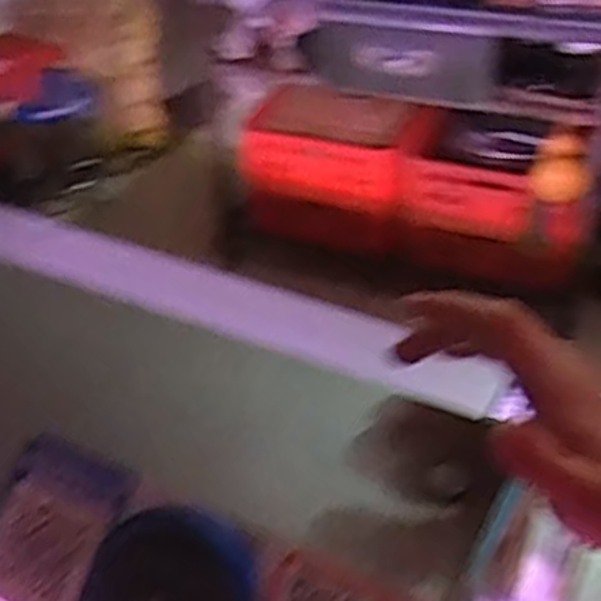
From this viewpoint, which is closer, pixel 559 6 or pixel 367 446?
pixel 367 446

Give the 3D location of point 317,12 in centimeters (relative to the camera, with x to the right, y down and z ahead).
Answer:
(3.8, -67.2, 204.1)

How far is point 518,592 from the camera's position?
0.716 meters

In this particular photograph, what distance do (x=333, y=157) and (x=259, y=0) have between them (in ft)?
1.376

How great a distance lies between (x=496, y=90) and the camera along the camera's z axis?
1.953m

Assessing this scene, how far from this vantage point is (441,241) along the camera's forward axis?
7.357ft

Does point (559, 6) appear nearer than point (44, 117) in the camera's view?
Yes

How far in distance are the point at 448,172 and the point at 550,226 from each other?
269 mm

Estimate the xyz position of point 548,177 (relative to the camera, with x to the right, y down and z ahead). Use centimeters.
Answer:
(53.5, -26.7, 191.8)

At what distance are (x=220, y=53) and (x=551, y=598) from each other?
67.57 inches

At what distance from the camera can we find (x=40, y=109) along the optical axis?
2.609 metres

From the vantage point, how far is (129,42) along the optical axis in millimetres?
2783

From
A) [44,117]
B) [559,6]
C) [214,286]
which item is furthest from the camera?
[44,117]

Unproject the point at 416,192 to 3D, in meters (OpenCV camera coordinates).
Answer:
(0.286, -0.268, 2.175)

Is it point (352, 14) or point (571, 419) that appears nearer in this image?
point (571, 419)

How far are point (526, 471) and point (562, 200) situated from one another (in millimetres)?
1677

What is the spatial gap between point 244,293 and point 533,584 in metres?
0.529

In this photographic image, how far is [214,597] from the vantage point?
0.388m

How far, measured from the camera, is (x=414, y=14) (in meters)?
1.880

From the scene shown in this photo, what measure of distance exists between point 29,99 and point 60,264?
5.281ft

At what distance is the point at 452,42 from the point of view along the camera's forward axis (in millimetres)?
1911

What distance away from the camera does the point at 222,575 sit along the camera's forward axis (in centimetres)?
39.1

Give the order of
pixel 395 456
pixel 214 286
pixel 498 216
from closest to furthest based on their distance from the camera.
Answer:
pixel 395 456 → pixel 214 286 → pixel 498 216
